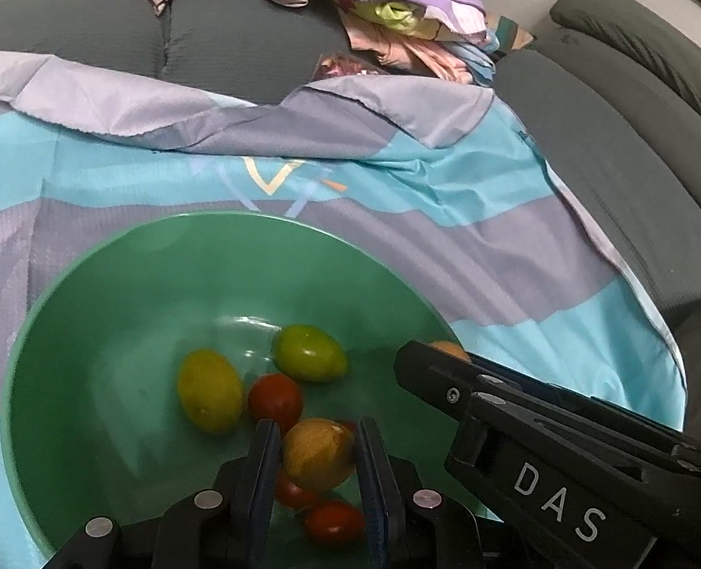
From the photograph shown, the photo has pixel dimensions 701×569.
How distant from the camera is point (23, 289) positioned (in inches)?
5.94

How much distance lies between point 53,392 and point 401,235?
1.097ft

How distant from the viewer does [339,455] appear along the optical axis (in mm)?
112

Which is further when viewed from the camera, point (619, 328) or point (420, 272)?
point (619, 328)

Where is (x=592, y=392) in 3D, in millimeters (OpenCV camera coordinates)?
(293, 116, 361)

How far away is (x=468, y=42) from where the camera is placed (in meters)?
0.58

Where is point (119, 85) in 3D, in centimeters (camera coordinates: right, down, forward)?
(-24.7, -23.5, 31.0)

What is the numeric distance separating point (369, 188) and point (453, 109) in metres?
0.20

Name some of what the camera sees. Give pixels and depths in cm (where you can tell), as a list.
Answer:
- green bowl [226,220]: 18.6 cm
- yellow-brown fruit [319,453]: 11.1 cm
- grey sofa seat [622,151]
- yellow-green fruit [210,392]: 16.0 cm

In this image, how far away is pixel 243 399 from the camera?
0.564 feet

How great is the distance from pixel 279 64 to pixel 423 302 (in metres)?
0.43

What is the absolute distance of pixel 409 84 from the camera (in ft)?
1.52

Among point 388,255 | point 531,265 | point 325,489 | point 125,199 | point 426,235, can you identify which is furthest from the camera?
point 531,265

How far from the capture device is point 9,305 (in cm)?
14.3

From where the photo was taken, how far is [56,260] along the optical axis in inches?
7.06

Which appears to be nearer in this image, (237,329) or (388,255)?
(237,329)

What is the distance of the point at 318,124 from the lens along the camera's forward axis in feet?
1.43

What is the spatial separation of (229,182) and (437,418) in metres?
0.27
